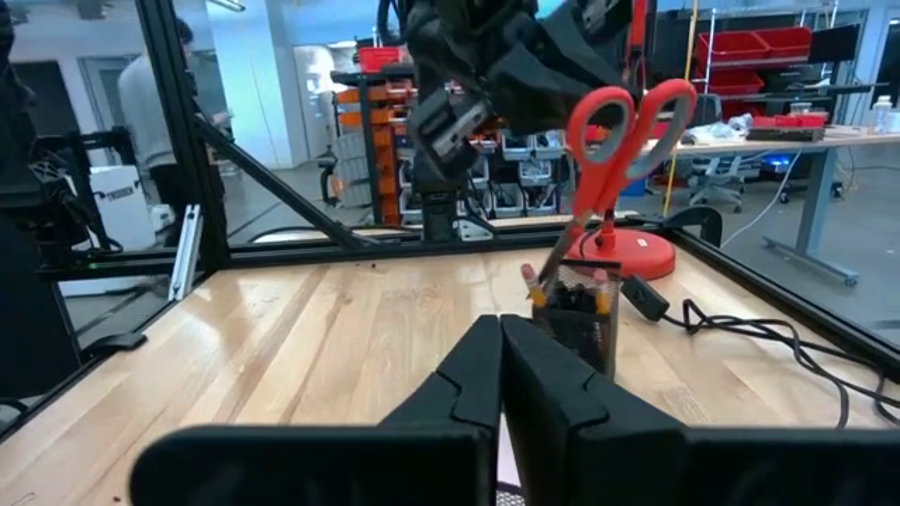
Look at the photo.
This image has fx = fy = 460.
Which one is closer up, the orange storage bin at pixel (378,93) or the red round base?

the red round base

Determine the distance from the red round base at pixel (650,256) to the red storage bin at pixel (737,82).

401 cm

